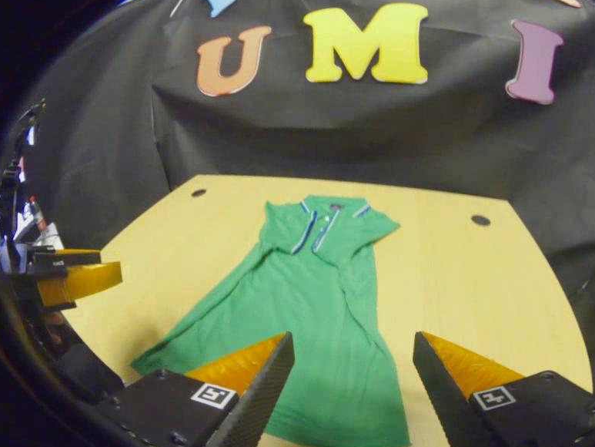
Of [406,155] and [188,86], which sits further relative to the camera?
[188,86]

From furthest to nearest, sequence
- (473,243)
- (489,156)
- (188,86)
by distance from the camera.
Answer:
(188,86) > (489,156) > (473,243)

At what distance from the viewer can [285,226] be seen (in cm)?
54.7

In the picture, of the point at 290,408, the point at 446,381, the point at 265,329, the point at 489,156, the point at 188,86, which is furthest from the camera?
the point at 188,86

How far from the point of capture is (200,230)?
580mm

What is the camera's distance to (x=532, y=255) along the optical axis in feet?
1.166

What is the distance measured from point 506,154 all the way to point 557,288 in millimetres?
446

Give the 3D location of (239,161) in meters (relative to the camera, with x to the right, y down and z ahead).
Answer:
(-0.237, -0.269, 0.918)

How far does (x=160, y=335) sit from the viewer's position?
0.327 m

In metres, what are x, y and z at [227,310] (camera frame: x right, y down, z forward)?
(-0.120, 0.154, 0.366)

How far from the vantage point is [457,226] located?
48.6 cm

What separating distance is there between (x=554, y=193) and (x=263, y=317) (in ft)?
2.675

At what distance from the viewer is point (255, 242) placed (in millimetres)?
518

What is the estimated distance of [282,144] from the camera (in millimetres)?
797

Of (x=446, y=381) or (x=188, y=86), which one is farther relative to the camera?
(x=188, y=86)

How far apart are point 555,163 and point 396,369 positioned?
73.1cm

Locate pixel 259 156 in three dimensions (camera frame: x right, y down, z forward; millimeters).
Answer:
(-146, -274, 863)

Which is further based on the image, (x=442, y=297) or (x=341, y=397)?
(x=442, y=297)

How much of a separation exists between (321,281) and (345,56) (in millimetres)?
655

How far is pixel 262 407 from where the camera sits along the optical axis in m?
0.078

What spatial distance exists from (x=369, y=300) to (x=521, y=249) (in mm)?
395

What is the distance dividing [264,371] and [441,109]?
706 mm

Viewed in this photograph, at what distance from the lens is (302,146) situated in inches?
30.45
